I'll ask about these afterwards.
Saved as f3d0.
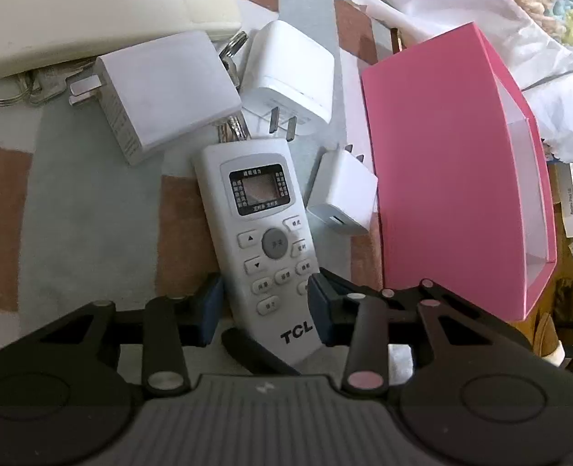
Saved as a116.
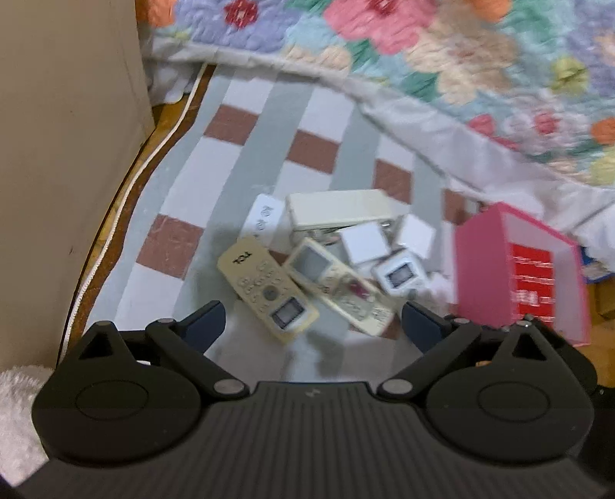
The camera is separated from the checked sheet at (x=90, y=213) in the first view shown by 13.1 cm.
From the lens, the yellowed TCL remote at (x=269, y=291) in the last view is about 30.7 cm away.
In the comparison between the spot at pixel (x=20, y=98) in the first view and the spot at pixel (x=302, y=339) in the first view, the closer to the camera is the spot at pixel (x=20, y=98) in the first view.
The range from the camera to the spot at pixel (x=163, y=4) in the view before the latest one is 13.5 cm.
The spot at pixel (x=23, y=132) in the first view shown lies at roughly 11.1 cm from the camera.
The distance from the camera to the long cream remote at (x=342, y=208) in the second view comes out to 36.9 cm.
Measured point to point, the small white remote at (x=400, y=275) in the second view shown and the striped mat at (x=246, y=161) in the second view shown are 25.5 cm apart.
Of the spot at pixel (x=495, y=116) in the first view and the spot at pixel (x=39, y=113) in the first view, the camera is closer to the spot at pixel (x=39, y=113) in the first view.
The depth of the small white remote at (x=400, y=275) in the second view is 34.9 cm.
